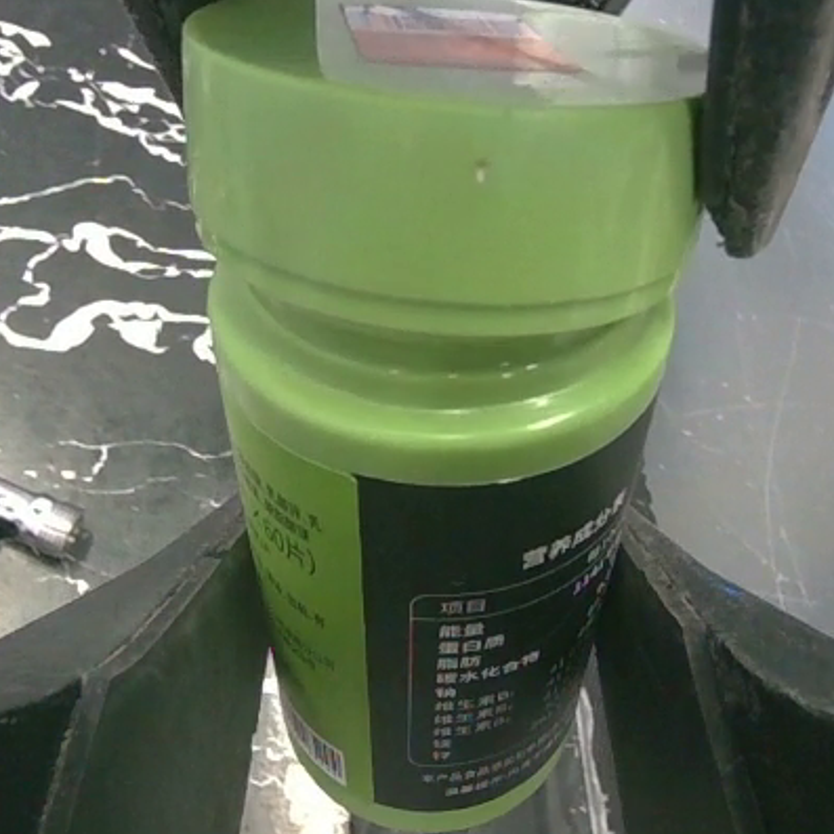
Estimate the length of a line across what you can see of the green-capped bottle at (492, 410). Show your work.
Real span: about 4.4 cm
Edge pixels: (225, 410), (650, 410)
Span in pixels = 650 - 225 = 425 px
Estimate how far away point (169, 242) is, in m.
0.411
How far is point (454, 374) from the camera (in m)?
0.081
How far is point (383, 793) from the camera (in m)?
0.124
